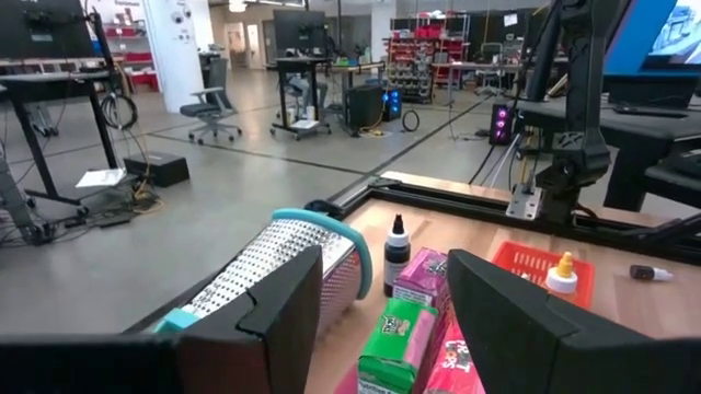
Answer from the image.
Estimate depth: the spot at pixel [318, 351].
400 mm.
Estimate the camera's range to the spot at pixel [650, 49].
744 mm.
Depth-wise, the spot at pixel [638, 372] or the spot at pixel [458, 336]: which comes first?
The spot at pixel [638, 372].
